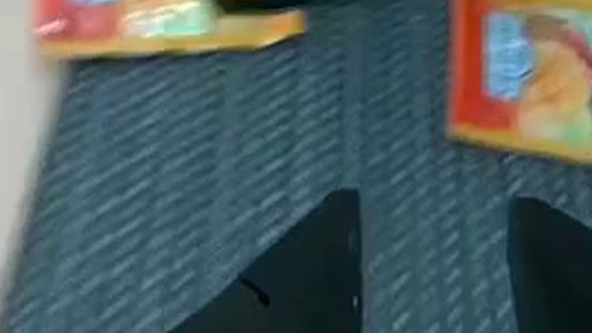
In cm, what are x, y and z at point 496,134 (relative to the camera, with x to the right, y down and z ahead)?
(6.2, -1.0, 21.2)

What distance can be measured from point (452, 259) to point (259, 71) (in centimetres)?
7.9

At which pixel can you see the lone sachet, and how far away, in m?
(560, 75), 0.224 m

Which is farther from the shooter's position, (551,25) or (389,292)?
(551,25)

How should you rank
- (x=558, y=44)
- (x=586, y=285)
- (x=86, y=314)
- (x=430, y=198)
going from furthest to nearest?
(x=558, y=44) → (x=430, y=198) → (x=86, y=314) → (x=586, y=285)

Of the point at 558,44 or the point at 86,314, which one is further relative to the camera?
the point at 558,44

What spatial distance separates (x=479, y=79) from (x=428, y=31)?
0.024 meters

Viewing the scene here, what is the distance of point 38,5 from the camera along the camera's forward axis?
0.212 metres

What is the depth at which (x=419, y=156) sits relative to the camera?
0.208 m

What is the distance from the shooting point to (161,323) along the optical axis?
0.181m

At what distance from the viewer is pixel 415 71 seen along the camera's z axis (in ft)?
0.723

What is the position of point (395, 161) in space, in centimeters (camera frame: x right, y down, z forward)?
(3.0, -0.2, 20.6)

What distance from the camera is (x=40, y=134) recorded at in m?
0.198

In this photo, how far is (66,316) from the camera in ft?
0.587

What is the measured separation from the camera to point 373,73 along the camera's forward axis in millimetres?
218

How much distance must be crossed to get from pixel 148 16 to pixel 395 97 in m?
0.078

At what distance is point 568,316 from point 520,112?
5.72 inches

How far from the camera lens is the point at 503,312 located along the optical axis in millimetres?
190
